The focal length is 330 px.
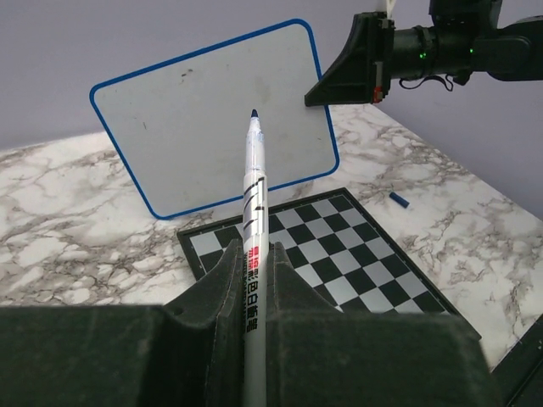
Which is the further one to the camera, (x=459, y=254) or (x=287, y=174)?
(x=459, y=254)

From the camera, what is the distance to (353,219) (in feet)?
1.856

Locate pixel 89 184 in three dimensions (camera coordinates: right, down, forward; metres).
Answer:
(-0.308, -0.039, 0.552)

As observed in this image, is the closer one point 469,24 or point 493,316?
point 469,24

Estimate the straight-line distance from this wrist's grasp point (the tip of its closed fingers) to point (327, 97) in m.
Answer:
0.332

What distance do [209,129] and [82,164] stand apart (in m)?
0.288

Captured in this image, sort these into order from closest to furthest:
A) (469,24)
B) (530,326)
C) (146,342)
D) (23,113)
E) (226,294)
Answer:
(146,342)
(226,294)
(469,24)
(530,326)
(23,113)

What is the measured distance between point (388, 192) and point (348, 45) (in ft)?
1.120

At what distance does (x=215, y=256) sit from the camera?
1.531 ft

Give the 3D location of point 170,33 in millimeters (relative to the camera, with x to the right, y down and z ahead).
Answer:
(-195, -327, 618)

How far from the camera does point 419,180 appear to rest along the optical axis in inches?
28.17

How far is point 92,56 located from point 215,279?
0.627 metres

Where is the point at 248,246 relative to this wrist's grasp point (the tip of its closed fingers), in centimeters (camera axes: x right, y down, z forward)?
(-0.3, -0.4, -2.6)

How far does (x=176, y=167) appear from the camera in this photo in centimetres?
47.2

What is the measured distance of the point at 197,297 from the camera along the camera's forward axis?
0.267 feet

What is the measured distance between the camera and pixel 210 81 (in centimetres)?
41.9

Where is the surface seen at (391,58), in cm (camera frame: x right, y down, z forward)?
(13.8, -17.5, 38.8)

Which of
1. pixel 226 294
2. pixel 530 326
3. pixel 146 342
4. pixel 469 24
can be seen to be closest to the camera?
pixel 146 342

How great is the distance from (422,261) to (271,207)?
26.7cm

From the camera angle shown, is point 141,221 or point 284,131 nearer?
point 284,131

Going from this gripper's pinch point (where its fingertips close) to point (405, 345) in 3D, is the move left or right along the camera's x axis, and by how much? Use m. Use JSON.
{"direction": "right", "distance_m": 0.019}

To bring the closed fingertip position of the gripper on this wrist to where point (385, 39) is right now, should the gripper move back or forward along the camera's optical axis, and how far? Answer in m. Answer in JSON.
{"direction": "forward", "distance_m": 0.225}

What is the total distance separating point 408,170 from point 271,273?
0.709m

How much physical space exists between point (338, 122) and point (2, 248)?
0.713 metres

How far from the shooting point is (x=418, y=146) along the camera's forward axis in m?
0.819

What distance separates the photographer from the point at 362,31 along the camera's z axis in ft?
1.255

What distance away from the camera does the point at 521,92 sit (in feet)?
2.250
